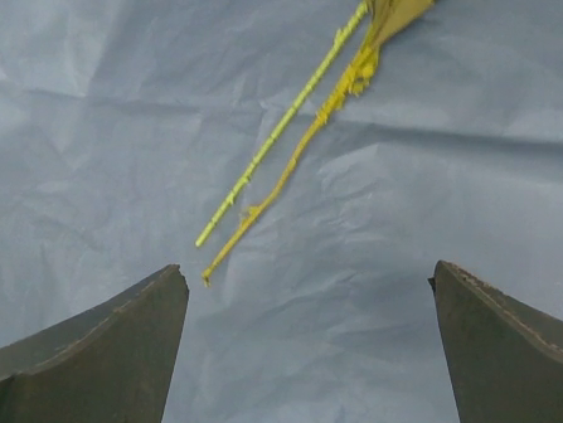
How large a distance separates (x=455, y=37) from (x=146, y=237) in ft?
0.868

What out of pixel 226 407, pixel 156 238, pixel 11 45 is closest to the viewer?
pixel 226 407

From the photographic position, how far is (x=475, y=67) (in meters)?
0.313

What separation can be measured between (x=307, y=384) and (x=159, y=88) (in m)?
0.250

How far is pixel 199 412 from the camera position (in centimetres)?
34.8

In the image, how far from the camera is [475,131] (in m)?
0.308

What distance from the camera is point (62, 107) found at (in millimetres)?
420

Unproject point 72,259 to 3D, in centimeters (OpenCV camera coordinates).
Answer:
(-16.4, 3.8, 39.7)

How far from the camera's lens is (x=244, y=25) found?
374 millimetres

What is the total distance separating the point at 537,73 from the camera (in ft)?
0.985

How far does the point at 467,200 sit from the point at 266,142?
5.68 inches

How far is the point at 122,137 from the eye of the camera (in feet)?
1.313

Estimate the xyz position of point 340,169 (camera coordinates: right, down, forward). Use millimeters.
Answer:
(41, -29, 334)

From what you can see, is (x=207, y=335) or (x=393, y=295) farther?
(x=207, y=335)

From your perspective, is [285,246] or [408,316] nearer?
[408,316]

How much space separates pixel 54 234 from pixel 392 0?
31.1 cm

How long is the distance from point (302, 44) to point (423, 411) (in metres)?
0.262

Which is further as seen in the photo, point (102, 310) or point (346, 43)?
point (346, 43)

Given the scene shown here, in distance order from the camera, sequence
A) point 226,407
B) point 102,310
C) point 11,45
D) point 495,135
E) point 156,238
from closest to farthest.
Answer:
1. point 102,310
2. point 495,135
3. point 226,407
4. point 156,238
5. point 11,45

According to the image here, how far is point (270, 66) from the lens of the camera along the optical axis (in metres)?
0.362

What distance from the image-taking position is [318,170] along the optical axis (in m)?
0.340

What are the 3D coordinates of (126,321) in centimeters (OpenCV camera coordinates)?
(-3.2, 2.3, 10.4)

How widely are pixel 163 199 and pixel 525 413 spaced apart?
0.329m
